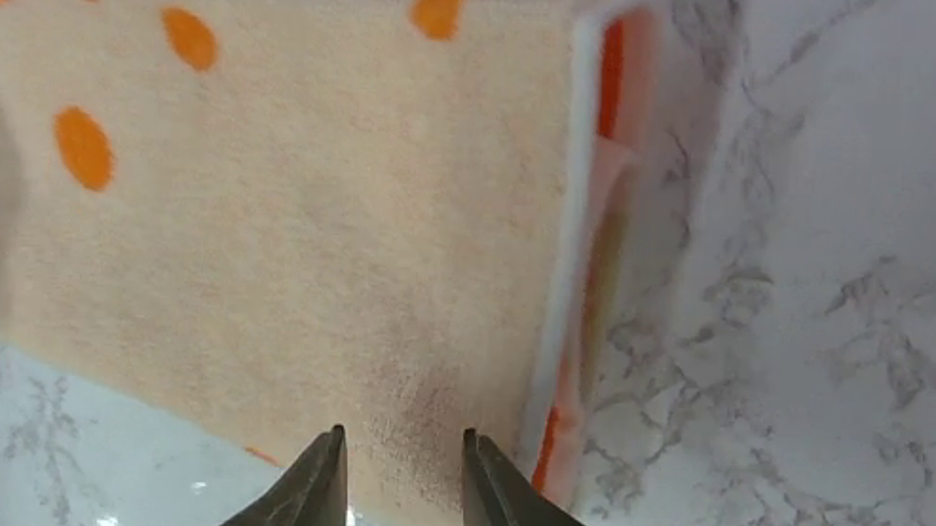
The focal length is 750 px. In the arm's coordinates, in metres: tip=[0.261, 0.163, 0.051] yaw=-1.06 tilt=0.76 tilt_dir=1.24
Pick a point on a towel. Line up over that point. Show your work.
Towel: pixel (287, 194)
Where the gripper would land: (449, 418)
Gap right in the picture ≈ -0.044 m
Gap up in the picture ≈ 0.046 m
Picture right, in the arm's axes = (cos(yaw), sin(yaw)) = (cos(-1.06), sin(-1.06)) = (0.489, -0.872)
Picture up, in the arm's axes = (-sin(yaw), cos(yaw)) = (0.872, 0.489)
Move = gap right * picture right + gap up * picture up = -0.044 * (0.489, -0.872) + 0.046 * (0.872, 0.489) = (0.019, 0.061) m
Goal = tip + move = (0.261, 0.163) + (0.019, 0.061) = (0.280, 0.224) m
Length of the move = sqrt(0.019^2 + 0.061^2) = 0.064 m
Already lined up (within 0.02 m)? 0.064 >= 0.02, so no
